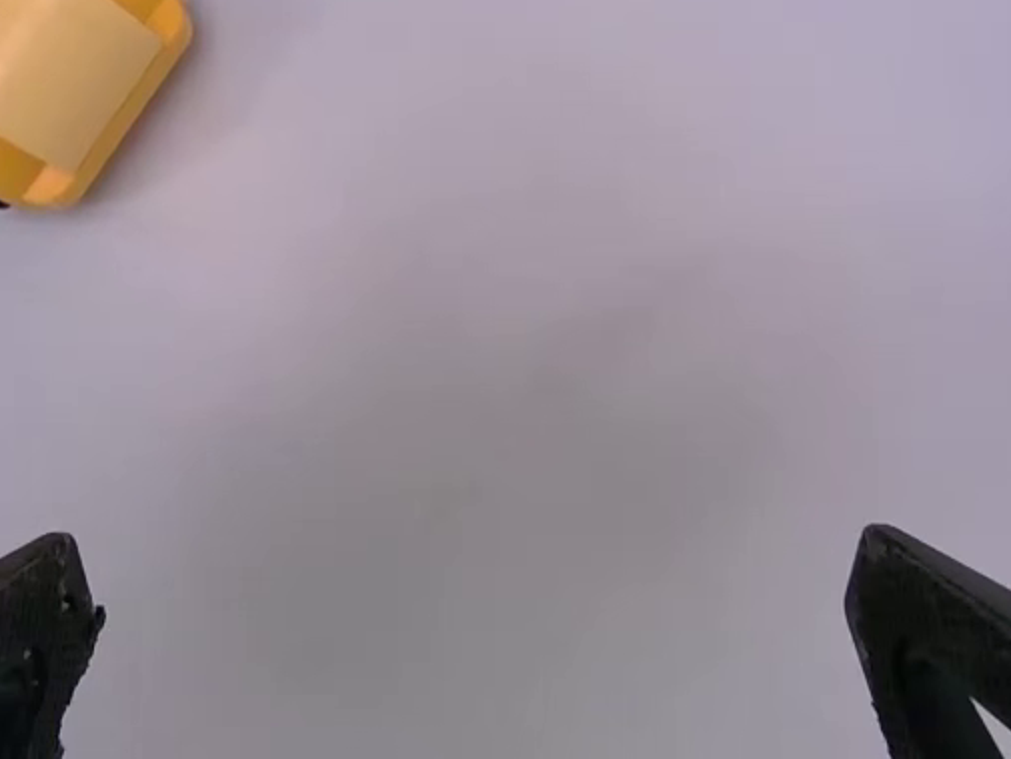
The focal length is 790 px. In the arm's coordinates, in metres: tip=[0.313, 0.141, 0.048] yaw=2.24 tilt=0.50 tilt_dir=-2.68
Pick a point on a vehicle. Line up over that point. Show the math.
Vehicle: at (13, 19)
Going straight down, the gripper lands at: (431, 454)
Error right in the picture ≈ -0.074 m
Error up in the picture ≈ 0.084 m
Picture right, in the arm's axes = (cos(yaw), sin(yaw)) = (cos(2.24), sin(2.24)) = (-0.620, 0.784)
Picture up, in the arm's axes = (-sin(yaw), cos(yaw)) = (-0.784, -0.620)
Move = error right × picture right + error up × picture up = -0.074 × (-0.620, 0.784) + 0.084 × (-0.784, -0.620) = (-0.020, -0.110) m
Goal = tip + move = (0.313, 0.141) + (-0.020, -0.110) = (0.293, 0.031) m
Distance to move = √((-0.020)² + (-0.110)²) = 0.112 m
Already lined up (within 0.02 m)? 0.112 ≥ 0.02, so no
